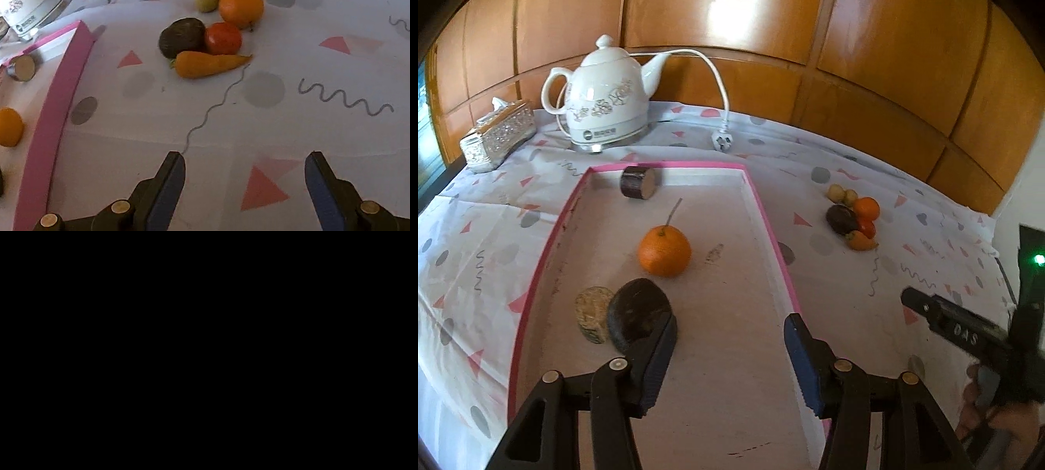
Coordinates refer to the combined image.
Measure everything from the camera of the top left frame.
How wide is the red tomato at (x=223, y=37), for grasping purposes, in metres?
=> ~0.030 m
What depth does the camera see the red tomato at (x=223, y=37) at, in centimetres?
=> ~20.0 cm
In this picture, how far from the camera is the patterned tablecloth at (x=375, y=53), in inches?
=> ~7.3 in
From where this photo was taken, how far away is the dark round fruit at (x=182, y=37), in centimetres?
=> ~20.6 cm
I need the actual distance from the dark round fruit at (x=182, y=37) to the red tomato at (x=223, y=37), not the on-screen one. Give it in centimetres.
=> ~3.6 cm
